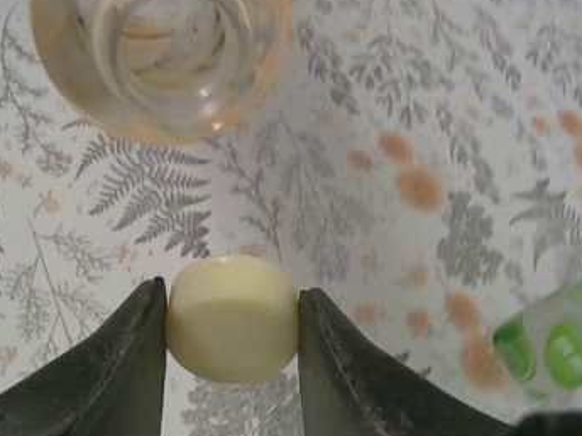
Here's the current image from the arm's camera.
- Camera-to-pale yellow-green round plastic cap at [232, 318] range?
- 14 cm or so.
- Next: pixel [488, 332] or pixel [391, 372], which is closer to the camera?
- Pixel [391, 372] is closer.
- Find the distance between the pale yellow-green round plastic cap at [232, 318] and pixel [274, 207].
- Best guess: 37 cm.
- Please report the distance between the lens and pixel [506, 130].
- Roughly 62 cm.
